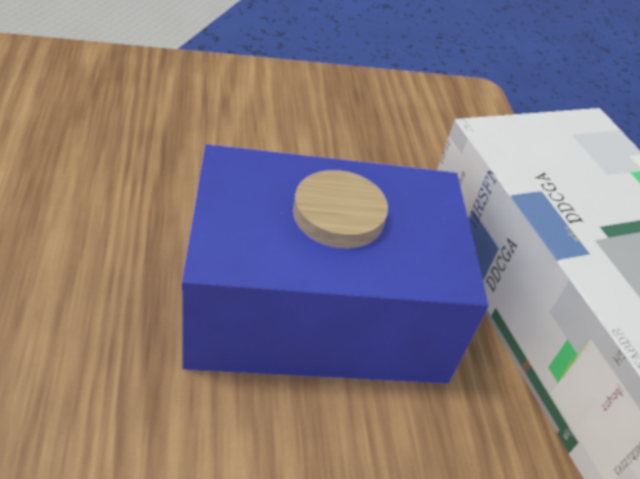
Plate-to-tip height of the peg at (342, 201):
0.7cm
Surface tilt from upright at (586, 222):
90°
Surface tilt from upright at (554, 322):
0°
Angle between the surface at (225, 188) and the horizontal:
0°
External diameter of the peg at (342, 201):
3.6cm
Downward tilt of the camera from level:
45°
